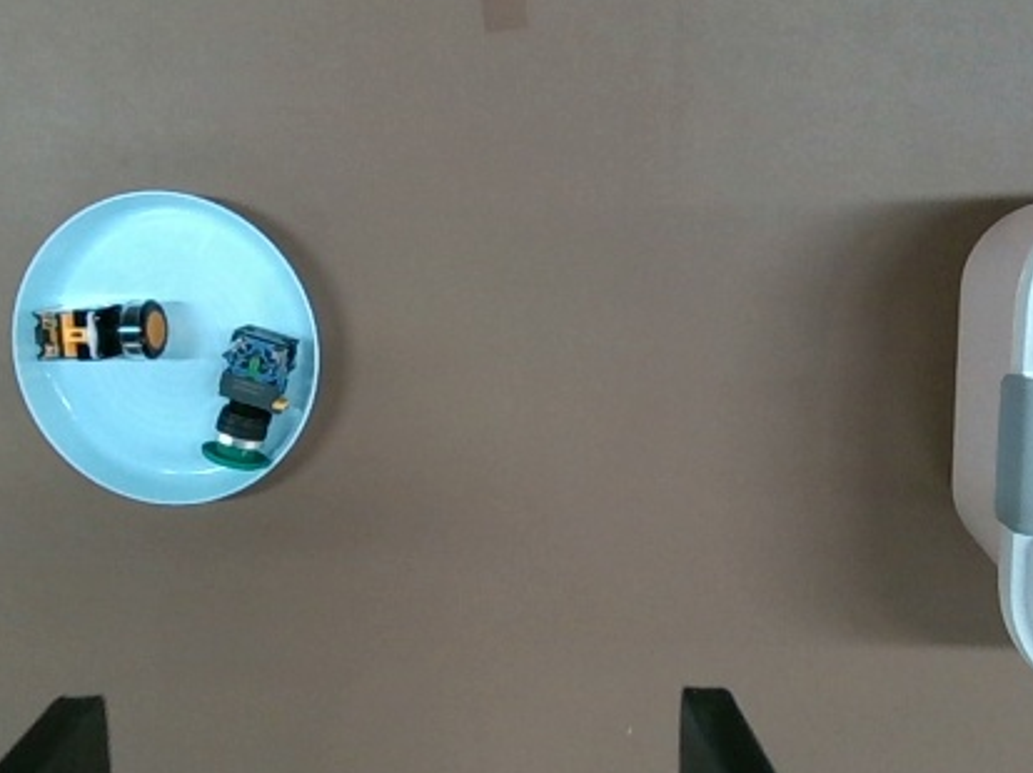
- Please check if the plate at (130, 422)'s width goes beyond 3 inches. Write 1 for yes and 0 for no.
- 1
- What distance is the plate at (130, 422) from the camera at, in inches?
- The camera is 23.1 inches from the plate at (130, 422).
